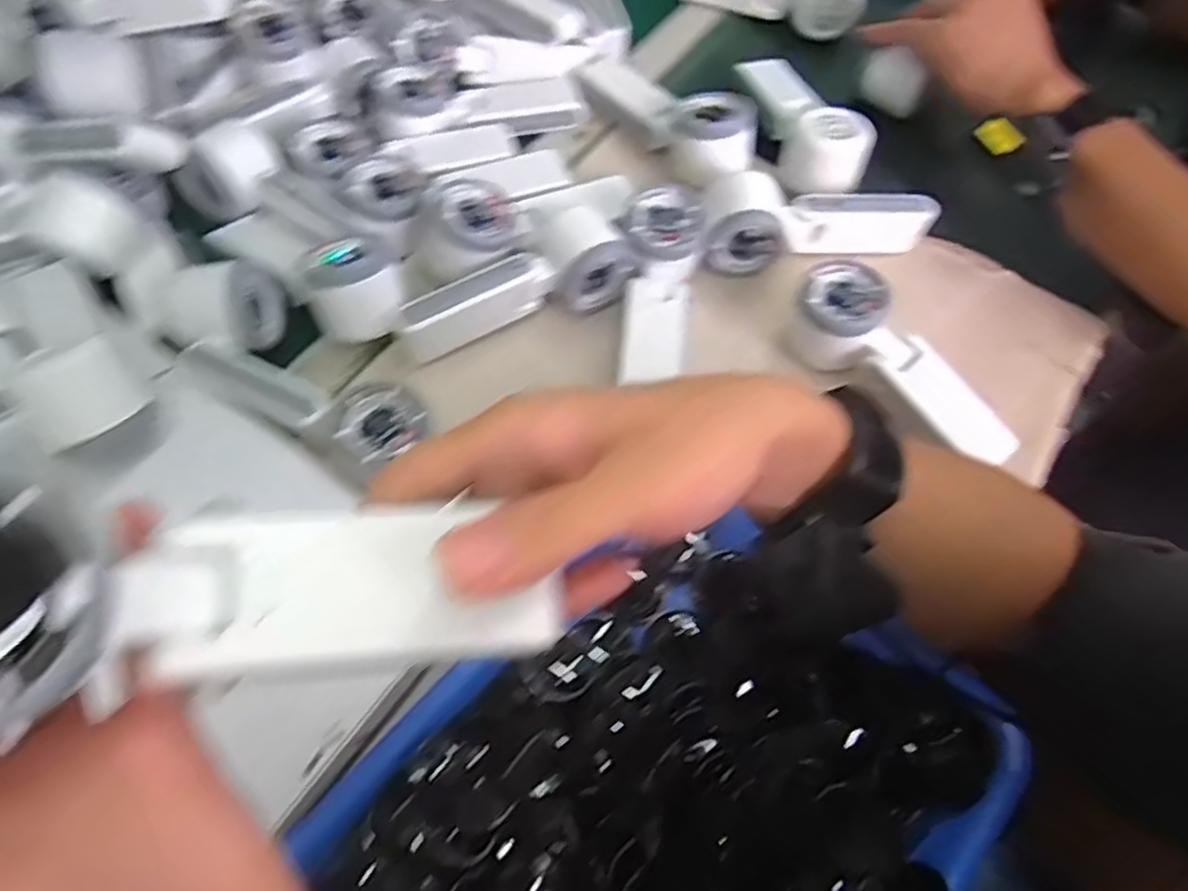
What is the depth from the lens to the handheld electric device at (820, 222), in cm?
54.0
